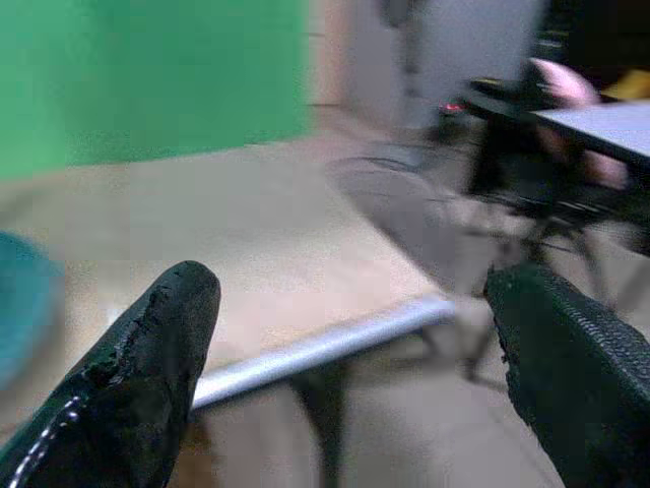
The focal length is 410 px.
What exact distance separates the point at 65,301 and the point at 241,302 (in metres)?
0.122

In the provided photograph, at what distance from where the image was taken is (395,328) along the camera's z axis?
0.285m

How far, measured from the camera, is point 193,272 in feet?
0.295

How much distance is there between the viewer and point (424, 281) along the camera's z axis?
0.324 m

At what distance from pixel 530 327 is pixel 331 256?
0.266 m

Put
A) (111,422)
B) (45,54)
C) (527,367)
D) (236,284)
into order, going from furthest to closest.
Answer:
1. (45,54)
2. (236,284)
3. (527,367)
4. (111,422)

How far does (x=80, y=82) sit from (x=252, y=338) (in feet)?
1.096

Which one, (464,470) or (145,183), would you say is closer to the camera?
(145,183)

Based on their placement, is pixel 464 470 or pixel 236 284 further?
pixel 464 470

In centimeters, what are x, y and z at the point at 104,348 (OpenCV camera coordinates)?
(-3.5, 1.7, 6.5)

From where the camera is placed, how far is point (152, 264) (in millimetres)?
328

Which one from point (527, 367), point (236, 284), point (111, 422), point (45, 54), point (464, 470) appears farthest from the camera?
point (464, 470)

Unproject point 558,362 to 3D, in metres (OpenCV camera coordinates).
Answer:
(0.042, 0.022, 0.073)

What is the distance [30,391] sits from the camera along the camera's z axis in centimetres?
22.9

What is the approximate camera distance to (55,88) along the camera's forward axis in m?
0.412

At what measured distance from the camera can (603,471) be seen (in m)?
0.066

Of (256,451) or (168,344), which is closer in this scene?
(168,344)

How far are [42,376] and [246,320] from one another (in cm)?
12.0

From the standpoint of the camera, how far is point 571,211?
3.195 feet

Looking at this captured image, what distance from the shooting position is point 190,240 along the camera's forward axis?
0.360 m

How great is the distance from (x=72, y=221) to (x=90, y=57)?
0.167m

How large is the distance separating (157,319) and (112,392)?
0.014 m

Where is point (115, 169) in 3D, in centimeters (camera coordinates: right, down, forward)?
(-23.8, -8.0, 46.9)
